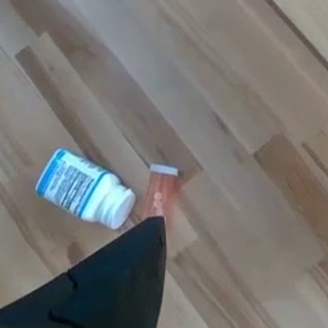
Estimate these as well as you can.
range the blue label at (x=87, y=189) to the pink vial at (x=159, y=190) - 67 millimeters.
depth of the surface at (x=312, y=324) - 381 millimeters.
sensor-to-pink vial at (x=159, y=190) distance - 427 millimeters.
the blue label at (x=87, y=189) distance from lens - 413 millimeters.
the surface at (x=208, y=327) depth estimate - 405 millimeters.
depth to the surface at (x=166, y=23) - 462 millimeters.
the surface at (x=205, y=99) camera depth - 439 millimeters.
